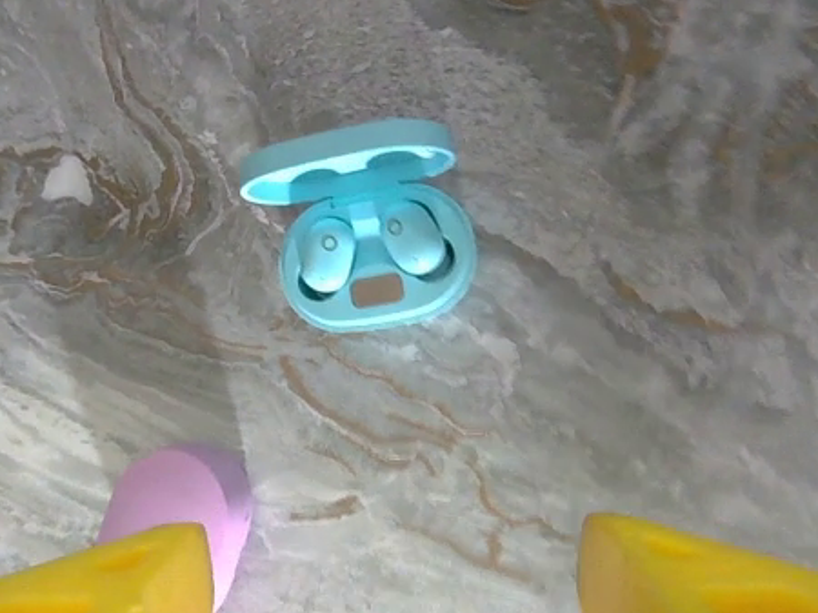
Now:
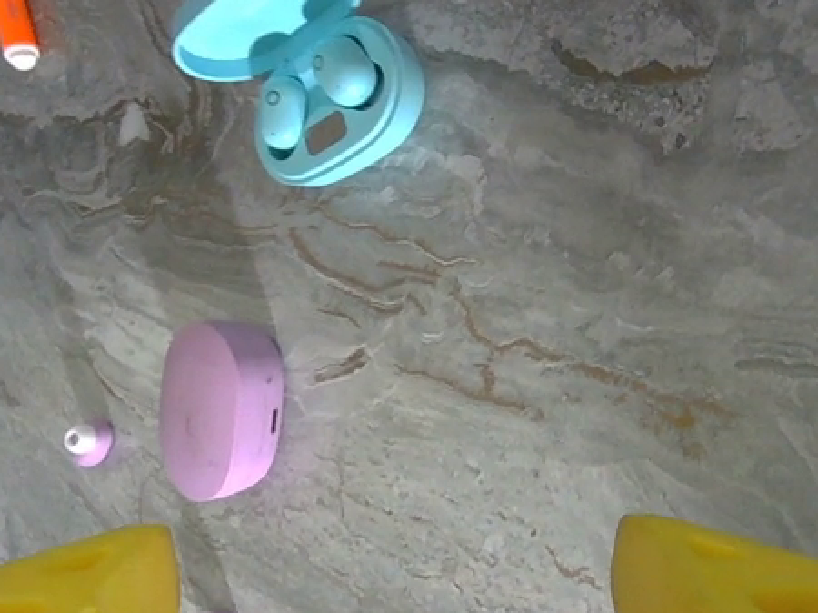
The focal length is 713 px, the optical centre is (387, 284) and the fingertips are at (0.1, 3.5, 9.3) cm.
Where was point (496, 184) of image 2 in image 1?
[529, 372]
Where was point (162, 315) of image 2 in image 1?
[77, 409]
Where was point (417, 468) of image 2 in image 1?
out of view
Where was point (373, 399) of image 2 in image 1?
[360, 548]
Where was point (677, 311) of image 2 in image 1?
[681, 519]
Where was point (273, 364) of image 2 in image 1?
[249, 499]
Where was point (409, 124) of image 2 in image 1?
[457, 298]
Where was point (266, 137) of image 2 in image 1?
[306, 275]
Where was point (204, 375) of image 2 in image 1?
[180, 509]
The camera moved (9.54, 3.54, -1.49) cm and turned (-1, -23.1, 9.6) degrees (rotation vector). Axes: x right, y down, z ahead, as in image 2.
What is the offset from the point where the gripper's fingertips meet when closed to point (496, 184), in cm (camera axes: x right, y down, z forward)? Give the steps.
In image 1: (529, 372)
Lens distortion: small
With the camera's turn undone = (529, 372) rotated by (1, 23.1, -9.6) degrees = (888, 318)
Shift in x = 888 − 496 = 392 px
Pixels from centre = 888 − 387 = 501 px
Depth = (focal length × move right − pixels from centre × move ahead) ÷ shift = (713 × 9.54 − 501 × (-1.49)) ÷ 392 = (6802.02 − (-746.49)) ÷ 392 = 7548.51 ÷ 392 = 19.3 cm
Right of the camera = (x − centre x) × depth ÷ focal length = (496 − 387) × 19.3 ÷ 713 = 3.0 cm
Down from the camera = (y − centre y) × depth ÷ focal length = (184 − 284) × 19.3 ÷ 713 = -2.7 cm
From the fingertips = (right, down, depth) − fingertips = (3.0, -2.7, 19.3) − (0.1, 3.5, 9.3) = (2.9, -6.2, 10.0) cm
Between the fingers? no
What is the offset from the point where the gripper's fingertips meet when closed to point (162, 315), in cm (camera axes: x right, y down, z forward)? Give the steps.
In image 1: (77, 409)
Lens distortion: small
With the camera's turn undone = (77, 409) rotated by (1, 23.1, -9.6) degrees = (403, 410)
Shift in x = 403 − 162 = 241 px
Pixels from centre = 403 − 387 = 16 px
Depth = (focal length × move right − pixels from centre × move ahead) ÷ shift = (713 × 9.54 − 16 × (-1.49)) ÷ 241 = (6802.02 − (-23.84)) ÷ 241 = 6825.86 ÷ 241 = 28.3 cm
Right of the camera = (x − centre x) × depth ÷ focal length = (162 − 387) × 28.3 ÷ 713 = -8.9 cm
Down from the camera = (y − centre y) × depth ÷ focal length = (315 − 284) × 28.3 ÷ 713 = 1.2 cm
From the fingertips = (right, down, depth) − fingertips = (-8.9, 1.2, 28.3) − (0.1, 3.5, 9.3) = (-9.0, -2.3, 19.0) cm
Between the fingers? no
